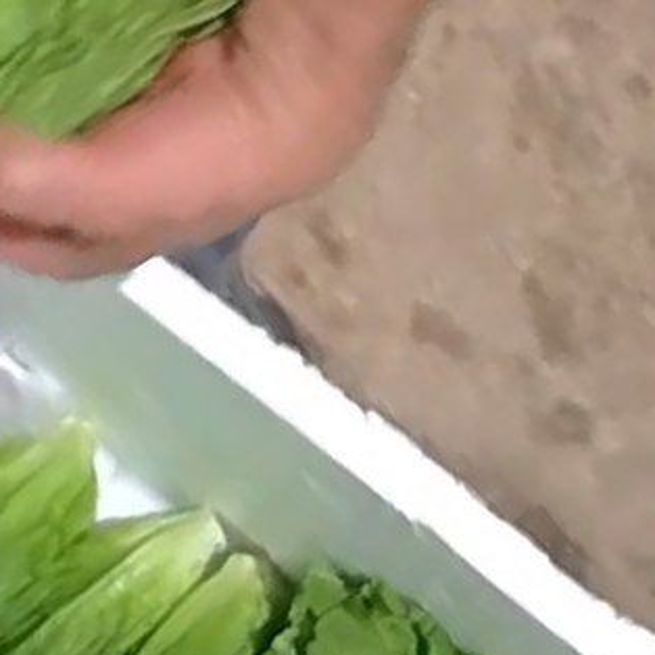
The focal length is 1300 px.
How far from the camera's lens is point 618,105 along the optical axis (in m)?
1.063

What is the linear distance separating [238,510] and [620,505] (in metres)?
0.286

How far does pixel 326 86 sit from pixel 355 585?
0.391 meters

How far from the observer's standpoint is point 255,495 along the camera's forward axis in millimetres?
744

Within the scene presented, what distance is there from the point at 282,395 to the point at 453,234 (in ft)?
1.407

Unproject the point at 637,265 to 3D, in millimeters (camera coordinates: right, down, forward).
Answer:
(234, -45, 1025)

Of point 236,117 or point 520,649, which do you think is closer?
point 236,117

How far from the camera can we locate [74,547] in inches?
31.04

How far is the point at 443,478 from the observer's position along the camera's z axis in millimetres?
610

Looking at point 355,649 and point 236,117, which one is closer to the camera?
point 236,117

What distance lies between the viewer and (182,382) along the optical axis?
27.36 inches

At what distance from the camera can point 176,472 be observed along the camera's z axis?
80.9 centimetres

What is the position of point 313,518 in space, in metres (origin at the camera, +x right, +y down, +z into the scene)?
(-0.007, 0.102, 0.697)

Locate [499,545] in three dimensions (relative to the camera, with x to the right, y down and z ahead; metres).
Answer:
(0.078, 0.099, 0.596)

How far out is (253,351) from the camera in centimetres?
62.5

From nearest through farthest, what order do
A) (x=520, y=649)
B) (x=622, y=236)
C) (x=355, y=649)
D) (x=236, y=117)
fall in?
(x=236, y=117), (x=520, y=649), (x=355, y=649), (x=622, y=236)

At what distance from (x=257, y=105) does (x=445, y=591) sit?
0.322m

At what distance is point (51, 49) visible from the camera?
367 mm

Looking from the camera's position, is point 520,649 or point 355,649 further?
point 355,649

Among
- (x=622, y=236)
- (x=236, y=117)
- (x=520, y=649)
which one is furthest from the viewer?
(x=622, y=236)

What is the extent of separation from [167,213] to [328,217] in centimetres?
62.5

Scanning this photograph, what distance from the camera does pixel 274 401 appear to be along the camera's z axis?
2.017ft

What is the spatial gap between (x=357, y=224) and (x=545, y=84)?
201 mm
